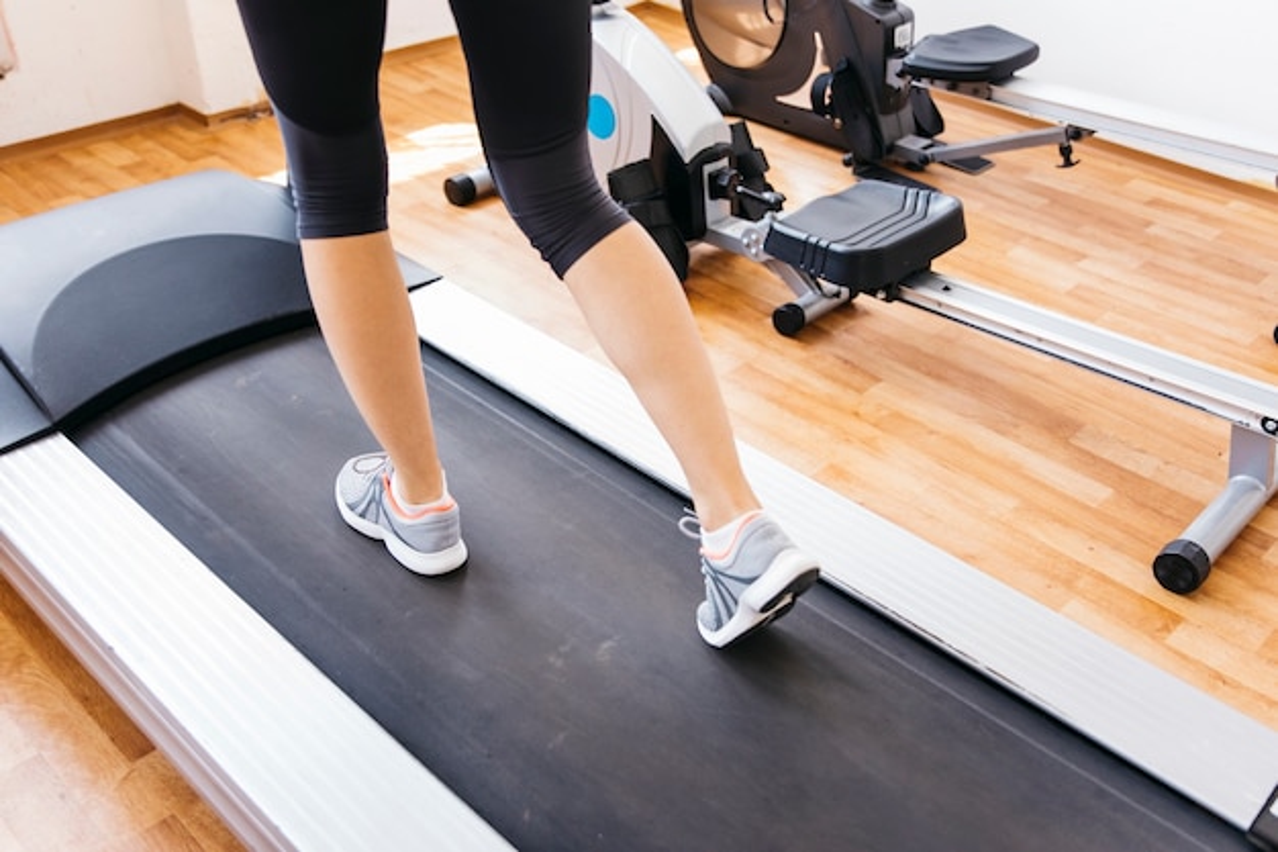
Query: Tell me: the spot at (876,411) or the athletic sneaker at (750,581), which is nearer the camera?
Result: athletic sneaker at (750,581)
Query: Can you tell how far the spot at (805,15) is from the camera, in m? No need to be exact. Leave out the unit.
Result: 4.2
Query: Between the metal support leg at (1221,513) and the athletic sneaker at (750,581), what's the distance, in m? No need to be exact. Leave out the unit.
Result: 1.0
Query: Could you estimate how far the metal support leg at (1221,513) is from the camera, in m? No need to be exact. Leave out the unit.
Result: 2.9
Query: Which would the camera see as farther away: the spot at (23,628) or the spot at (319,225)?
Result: spot at (23,628)
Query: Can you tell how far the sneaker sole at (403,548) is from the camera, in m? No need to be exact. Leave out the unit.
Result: 2.7
